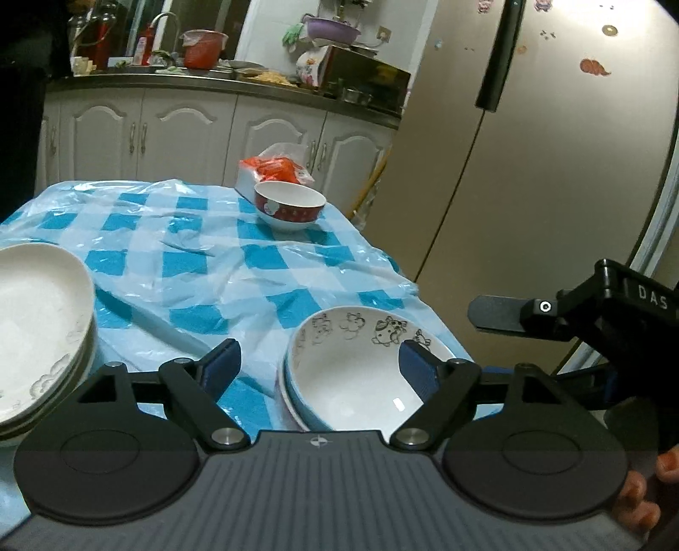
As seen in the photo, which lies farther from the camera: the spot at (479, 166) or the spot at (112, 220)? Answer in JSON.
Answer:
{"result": "spot at (479, 166)"}
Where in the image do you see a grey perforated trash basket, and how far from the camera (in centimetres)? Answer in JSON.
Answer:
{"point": null, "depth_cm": null}
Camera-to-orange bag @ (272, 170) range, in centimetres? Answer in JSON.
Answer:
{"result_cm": 48.4}
